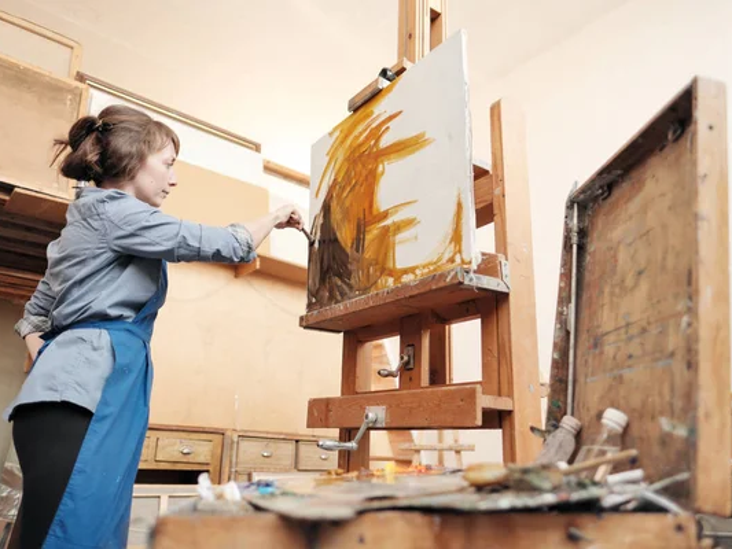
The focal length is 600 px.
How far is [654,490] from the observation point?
623mm

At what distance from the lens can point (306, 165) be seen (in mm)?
5608

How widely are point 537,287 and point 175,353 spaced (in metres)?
2.47

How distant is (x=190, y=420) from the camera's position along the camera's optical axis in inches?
122

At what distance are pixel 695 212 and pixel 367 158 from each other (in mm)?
1226

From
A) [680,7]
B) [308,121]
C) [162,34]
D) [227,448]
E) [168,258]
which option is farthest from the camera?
[308,121]

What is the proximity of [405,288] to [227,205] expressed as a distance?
6.69 ft

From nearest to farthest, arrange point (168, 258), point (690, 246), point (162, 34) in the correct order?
point (690, 246)
point (168, 258)
point (162, 34)

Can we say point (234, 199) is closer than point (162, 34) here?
Yes

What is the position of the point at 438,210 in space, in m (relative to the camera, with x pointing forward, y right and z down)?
(1.48, 0.18, -0.16)

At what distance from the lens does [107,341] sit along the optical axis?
1242mm

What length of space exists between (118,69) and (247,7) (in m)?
1.14

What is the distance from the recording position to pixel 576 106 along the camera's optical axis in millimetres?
4250

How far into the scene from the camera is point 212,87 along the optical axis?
5.08 meters

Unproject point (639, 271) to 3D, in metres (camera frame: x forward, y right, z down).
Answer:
(0.85, 0.39, 0.00)

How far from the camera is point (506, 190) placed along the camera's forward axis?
1.54 meters

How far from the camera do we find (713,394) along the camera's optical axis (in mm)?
609

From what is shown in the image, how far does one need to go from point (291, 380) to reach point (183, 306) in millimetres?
782

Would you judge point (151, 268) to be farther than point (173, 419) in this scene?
No

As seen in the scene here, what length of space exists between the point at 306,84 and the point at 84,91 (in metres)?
2.61

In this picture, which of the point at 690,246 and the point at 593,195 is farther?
the point at 593,195

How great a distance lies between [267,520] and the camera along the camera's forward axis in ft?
1.90

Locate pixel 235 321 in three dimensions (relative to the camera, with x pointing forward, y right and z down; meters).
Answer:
(3.38, -0.74, 0.27)
